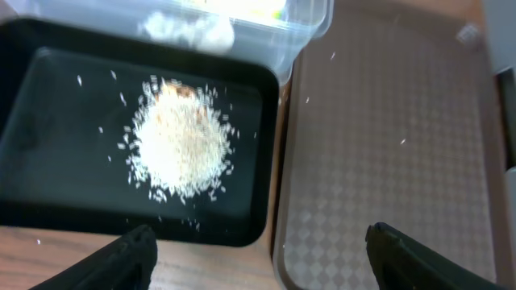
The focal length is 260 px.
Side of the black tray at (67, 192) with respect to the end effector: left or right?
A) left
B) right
A
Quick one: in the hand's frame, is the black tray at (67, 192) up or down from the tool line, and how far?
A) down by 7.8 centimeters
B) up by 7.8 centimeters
A
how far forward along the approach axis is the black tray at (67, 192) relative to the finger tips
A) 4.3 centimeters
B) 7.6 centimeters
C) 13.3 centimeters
C
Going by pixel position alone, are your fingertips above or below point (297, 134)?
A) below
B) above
A
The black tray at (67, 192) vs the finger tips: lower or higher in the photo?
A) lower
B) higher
B
